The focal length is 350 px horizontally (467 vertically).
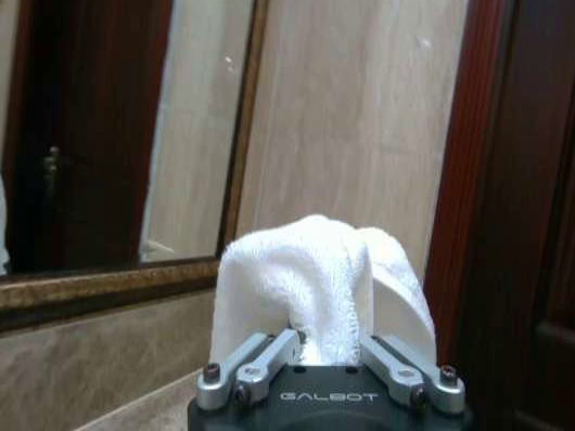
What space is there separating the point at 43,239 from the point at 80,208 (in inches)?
8.59

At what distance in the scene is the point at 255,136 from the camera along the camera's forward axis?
0.807m

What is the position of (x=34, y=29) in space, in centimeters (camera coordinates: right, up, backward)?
(-89.5, 49.3, -128.0)

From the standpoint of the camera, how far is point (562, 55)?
640mm

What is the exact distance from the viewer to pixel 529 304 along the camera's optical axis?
648mm

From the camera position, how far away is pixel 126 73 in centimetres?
119.1

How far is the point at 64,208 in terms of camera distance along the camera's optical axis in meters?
1.324

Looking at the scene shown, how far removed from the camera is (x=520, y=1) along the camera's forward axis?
26.41 inches

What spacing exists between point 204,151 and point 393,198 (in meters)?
0.477

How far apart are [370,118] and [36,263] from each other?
4.269 ft

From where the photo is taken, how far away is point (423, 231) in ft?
2.155

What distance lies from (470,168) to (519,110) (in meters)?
0.173

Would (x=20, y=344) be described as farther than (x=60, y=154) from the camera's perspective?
No

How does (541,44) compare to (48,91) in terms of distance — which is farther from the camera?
(48,91)

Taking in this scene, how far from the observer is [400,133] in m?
0.685

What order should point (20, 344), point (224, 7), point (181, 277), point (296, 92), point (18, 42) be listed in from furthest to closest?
point (18, 42), point (224, 7), point (296, 92), point (181, 277), point (20, 344)

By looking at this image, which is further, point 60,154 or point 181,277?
point 60,154

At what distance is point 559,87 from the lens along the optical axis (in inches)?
25.20

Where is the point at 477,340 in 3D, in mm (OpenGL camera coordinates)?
(373, -185, -687)

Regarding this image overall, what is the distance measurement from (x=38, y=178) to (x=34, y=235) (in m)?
0.162

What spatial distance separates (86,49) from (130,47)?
0.246 m

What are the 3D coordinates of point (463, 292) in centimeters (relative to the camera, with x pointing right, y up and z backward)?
(30.8, -10.2, -61.4)

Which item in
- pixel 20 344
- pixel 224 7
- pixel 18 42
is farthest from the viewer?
pixel 18 42
